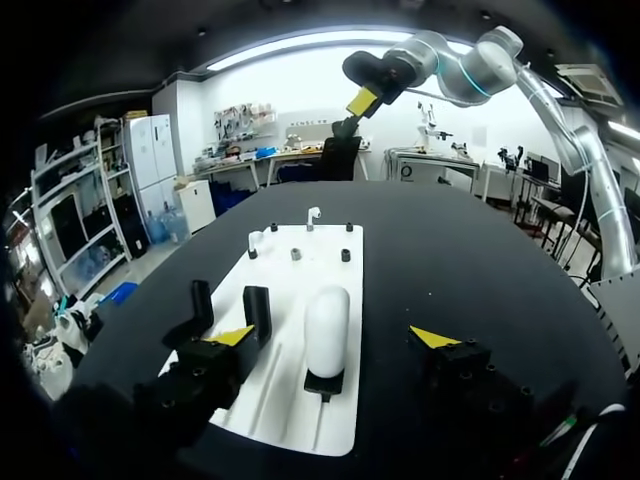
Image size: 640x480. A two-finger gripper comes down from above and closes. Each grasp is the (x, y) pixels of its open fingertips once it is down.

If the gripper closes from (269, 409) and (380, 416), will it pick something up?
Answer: No

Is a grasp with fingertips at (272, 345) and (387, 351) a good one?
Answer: Yes

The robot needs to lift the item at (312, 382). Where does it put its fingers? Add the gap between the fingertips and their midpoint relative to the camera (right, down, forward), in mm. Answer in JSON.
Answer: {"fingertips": [[291, 344], [366, 350]], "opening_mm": 46, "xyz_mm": [-4, 57, 116]}

